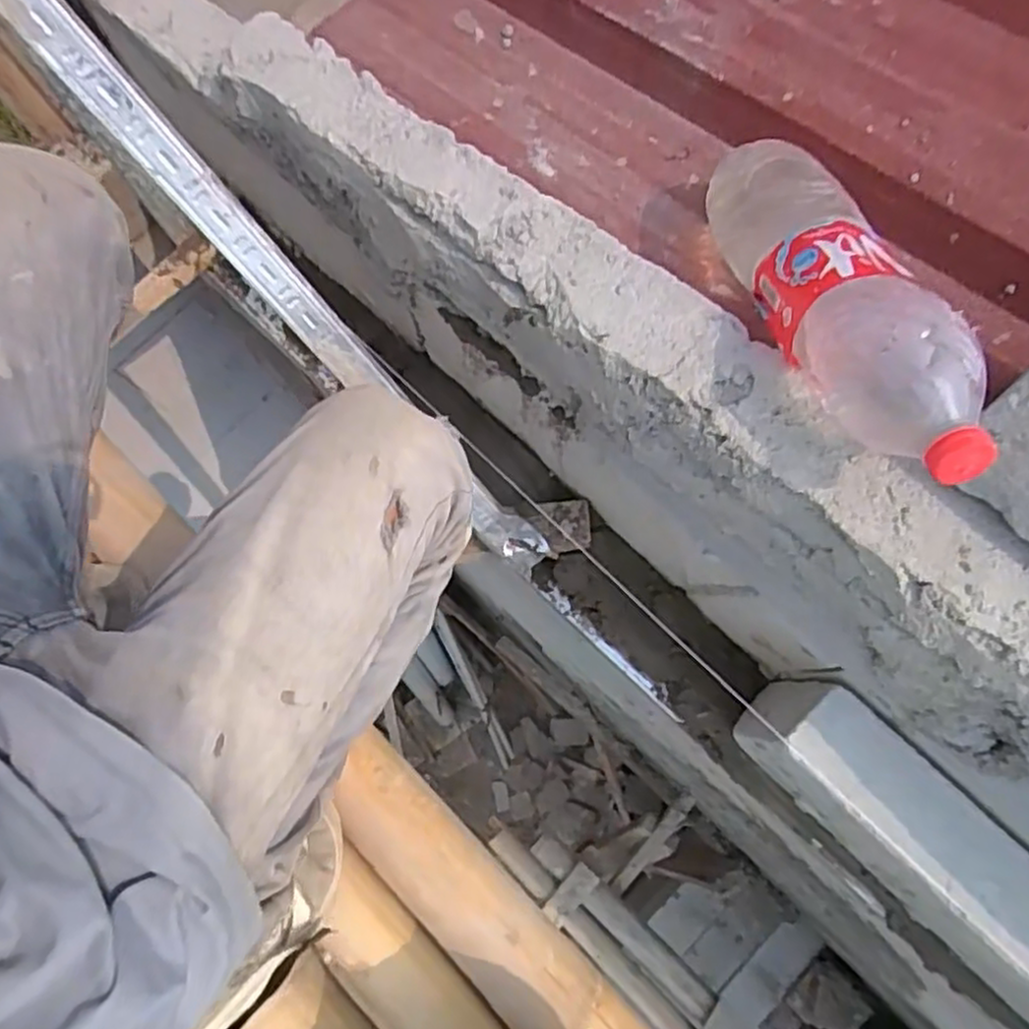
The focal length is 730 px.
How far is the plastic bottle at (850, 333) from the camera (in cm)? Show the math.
Endpoints: (716, 167), (992, 465)
True size ~ 26.7 cm
Size in the image = sqrt((992 - 716)**2 + (465 - 167)**2) = 406 px
Depth = focal length * true size / size in the image = 730 * 26.7 / 406 = 48.0 cm
